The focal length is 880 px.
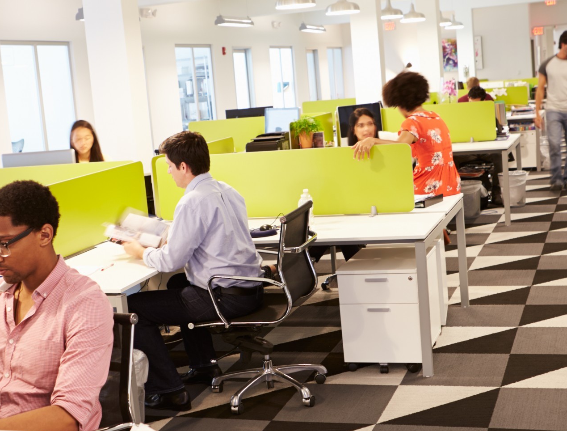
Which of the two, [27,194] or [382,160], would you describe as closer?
[27,194]

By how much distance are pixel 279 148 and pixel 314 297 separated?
5.90ft

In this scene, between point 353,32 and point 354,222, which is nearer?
point 354,222

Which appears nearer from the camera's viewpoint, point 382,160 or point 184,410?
point 184,410

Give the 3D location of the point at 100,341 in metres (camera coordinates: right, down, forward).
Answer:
(-0.46, 0.32, 2.19)

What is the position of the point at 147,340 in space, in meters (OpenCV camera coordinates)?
(-0.57, 0.52, 3.67)

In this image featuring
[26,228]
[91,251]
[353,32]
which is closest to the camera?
[26,228]

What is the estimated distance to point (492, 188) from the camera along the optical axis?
29.4 ft

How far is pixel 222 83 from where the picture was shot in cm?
1504

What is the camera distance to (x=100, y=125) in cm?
757

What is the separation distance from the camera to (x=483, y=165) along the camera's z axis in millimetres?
8323

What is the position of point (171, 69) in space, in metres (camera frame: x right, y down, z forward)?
(-1.72, -2.24, 13.46)

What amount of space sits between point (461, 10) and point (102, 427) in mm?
19140

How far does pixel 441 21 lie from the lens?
59.4 feet

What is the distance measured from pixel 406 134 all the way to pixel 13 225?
3714 millimetres

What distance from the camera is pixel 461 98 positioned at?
10542 mm

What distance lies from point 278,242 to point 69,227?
1.17m

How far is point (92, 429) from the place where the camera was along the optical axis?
2142 millimetres

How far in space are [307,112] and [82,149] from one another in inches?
166

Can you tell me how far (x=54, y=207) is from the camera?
7.79 ft

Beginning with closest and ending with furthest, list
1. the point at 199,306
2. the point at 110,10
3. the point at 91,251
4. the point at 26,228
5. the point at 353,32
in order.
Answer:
the point at 26,228 → the point at 199,306 → the point at 91,251 → the point at 110,10 → the point at 353,32

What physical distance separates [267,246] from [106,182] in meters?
1.14

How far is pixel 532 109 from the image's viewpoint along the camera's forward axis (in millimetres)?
13119
